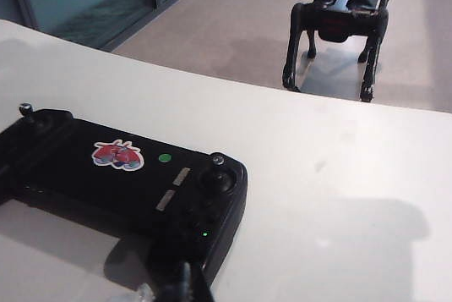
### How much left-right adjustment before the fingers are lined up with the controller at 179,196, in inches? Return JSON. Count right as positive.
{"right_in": -1.0}

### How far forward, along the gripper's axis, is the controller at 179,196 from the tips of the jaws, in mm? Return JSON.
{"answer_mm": 140}

